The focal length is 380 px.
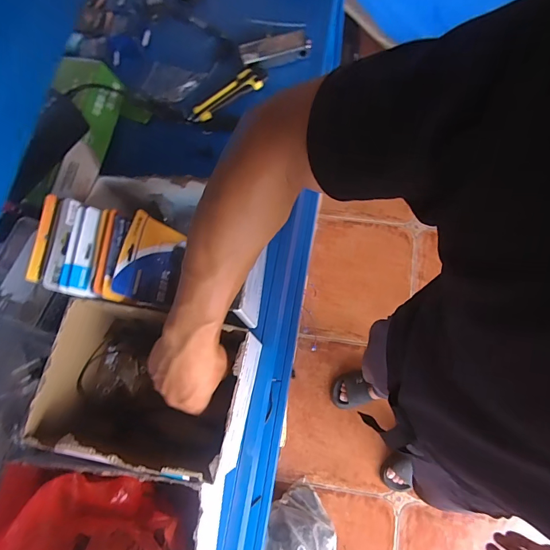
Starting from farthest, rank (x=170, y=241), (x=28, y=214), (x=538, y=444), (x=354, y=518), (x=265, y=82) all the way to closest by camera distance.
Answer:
(x=354, y=518)
(x=265, y=82)
(x=28, y=214)
(x=170, y=241)
(x=538, y=444)

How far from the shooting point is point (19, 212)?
59.0cm

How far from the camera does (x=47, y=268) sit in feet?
1.423

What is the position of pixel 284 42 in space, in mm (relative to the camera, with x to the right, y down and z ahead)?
(17, -383, 648)

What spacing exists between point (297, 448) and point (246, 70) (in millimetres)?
1095

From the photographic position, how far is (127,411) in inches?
19.63

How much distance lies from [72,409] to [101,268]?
184mm

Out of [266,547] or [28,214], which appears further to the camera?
[266,547]

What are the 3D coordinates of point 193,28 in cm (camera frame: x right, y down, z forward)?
(-14.2, -43.4, 70.4)

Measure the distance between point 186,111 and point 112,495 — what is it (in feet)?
1.851

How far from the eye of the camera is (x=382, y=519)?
1166 mm

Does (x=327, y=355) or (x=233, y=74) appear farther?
(x=327, y=355)

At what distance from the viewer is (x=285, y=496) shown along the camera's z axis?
113.3 centimetres

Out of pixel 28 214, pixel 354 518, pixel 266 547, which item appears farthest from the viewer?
pixel 354 518

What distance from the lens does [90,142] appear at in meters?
0.625

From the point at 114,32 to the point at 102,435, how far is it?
0.637 meters

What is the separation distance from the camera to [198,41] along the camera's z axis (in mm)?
703

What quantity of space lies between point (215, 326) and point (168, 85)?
50.2 cm

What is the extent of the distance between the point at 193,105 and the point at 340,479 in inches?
45.52

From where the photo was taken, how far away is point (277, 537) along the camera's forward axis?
1.003 m

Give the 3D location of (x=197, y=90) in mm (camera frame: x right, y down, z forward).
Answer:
(-129, -309, 663)

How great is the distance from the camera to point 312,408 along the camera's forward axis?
127.4 cm

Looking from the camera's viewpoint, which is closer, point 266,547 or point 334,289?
point 266,547
